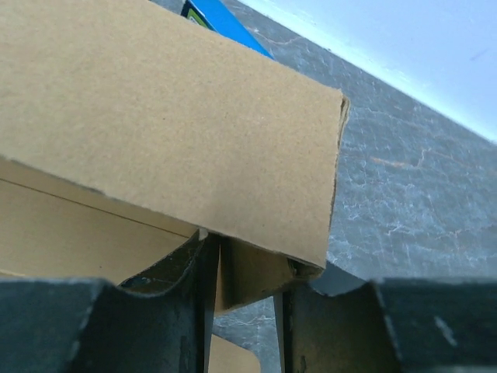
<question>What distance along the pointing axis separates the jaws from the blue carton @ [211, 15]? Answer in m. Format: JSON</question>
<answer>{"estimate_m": 0.246}</answer>
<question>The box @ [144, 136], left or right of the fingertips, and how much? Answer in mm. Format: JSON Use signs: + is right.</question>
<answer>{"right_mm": -23}</answer>
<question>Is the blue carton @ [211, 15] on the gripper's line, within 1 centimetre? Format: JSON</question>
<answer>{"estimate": false}</answer>
